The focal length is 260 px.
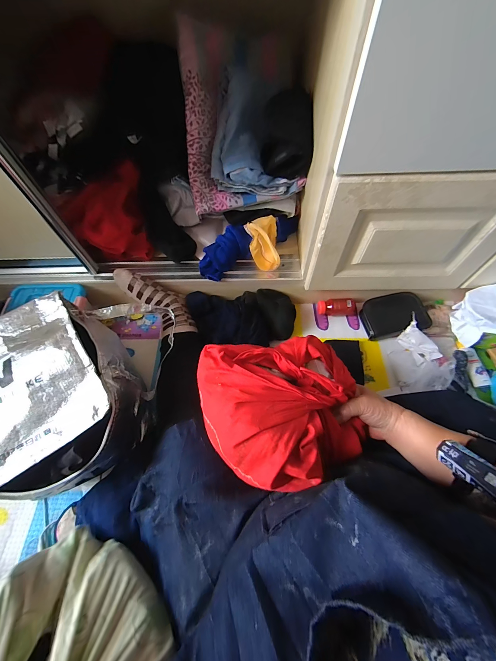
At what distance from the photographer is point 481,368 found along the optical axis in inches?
24.66

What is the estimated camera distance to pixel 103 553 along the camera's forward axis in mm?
413

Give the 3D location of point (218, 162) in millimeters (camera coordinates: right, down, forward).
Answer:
(-65, -376, 592)

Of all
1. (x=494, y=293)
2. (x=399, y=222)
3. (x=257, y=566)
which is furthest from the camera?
(x=494, y=293)

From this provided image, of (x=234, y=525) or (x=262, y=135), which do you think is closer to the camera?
(x=234, y=525)

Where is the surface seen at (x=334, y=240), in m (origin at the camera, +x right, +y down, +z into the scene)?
(0.174, -0.181, 0.534)

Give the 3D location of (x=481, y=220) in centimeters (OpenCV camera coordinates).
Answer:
(44.3, -20.8, 50.1)

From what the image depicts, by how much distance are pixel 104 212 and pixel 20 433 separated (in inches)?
19.62

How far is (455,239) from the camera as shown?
542 mm

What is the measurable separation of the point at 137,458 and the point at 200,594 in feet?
0.917

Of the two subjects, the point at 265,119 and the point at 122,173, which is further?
the point at 122,173

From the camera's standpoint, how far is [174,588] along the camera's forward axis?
380 mm

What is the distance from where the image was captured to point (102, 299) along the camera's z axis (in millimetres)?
731

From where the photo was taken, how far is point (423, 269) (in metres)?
0.621

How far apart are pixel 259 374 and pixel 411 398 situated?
354 millimetres

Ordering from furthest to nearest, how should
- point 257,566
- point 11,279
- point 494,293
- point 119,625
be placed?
point 11,279 > point 494,293 > point 119,625 > point 257,566

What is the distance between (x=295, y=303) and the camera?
2.478 ft

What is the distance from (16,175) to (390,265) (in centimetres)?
76.7

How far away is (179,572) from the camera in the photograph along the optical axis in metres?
0.379

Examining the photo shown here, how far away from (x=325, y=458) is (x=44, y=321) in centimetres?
55.2

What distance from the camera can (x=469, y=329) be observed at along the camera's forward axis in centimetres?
63.3

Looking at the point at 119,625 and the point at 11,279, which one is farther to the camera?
the point at 11,279

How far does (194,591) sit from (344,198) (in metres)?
0.636
